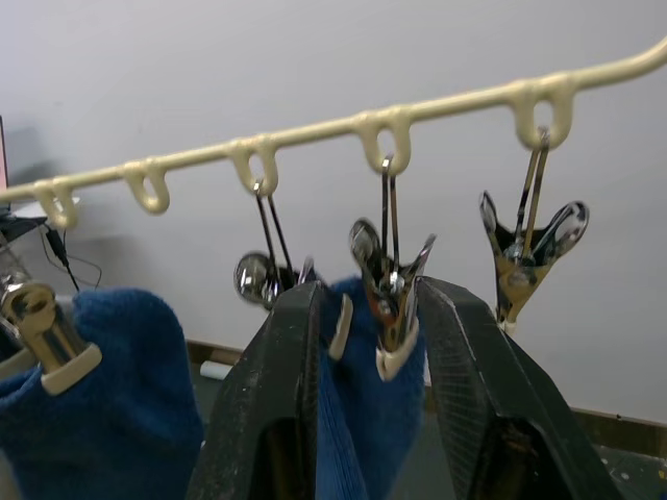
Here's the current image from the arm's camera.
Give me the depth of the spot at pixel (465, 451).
7.0 cm
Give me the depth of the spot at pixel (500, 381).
6.6 cm
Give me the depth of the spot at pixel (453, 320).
8.0 cm
